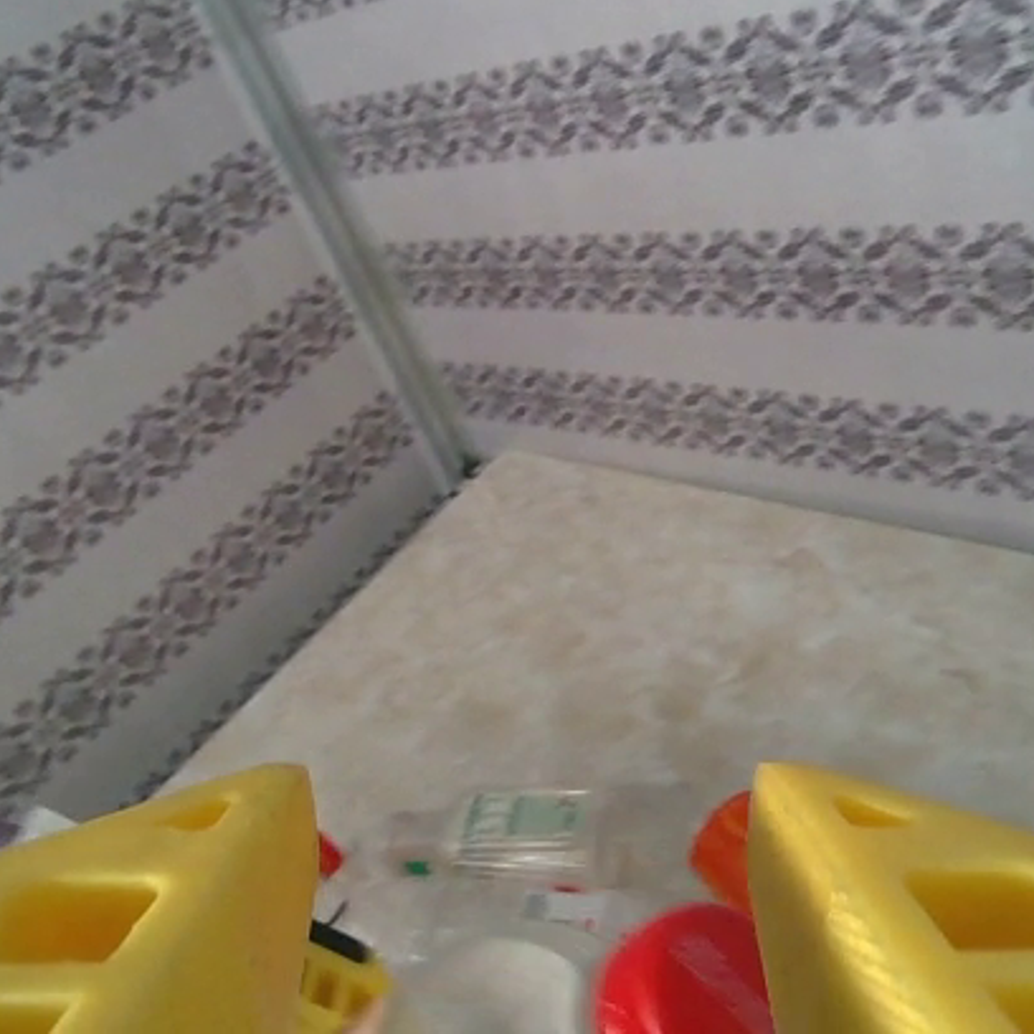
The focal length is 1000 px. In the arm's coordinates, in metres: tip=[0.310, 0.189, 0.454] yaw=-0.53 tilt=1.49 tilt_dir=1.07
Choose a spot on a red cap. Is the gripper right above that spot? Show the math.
Red cap: pixel (690, 971)
Spot straight below the gripper: below the image
Offset right in the image ≈ -0.002 m
Offset up in the image ≈ 0.025 m
Image right, in the arm's axes = (cos(yaw), sin(yaw)) = (cos(-0.53), sin(-0.53)) = (0.863, -0.506)
Image up, in the arm's axes = (-sin(yaw), cos(yaw)) = (0.506, 0.863)
Move = offset right × image right + offset up × image up = -0.002 × (0.863, -0.506) + 0.025 × (0.506, 0.863) = (0.011, 0.023) m
New position = tip + move = (0.310, 0.189) + (0.011, 0.023) = (0.321, 0.212) m
Length of the move = √(0.011² + 0.023²) = 0.025 m
Lined up (within 0.02 m)? 0.025 ≥ 0.02, so no
